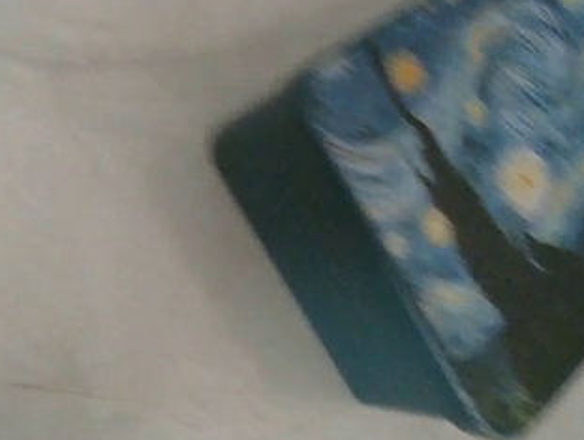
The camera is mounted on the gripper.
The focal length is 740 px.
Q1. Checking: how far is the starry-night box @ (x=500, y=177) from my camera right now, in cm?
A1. The camera is 23.4 centimeters from the starry-night box @ (x=500, y=177).

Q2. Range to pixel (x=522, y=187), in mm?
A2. 238 millimeters or so.

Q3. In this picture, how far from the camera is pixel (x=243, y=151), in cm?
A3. Looks like 24.8 centimeters.

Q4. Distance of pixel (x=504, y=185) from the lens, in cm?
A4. It's about 23.4 centimeters away.

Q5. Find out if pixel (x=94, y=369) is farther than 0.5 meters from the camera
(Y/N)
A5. N

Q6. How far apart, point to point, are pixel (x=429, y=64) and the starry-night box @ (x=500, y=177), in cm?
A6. I get 4.3 centimeters.

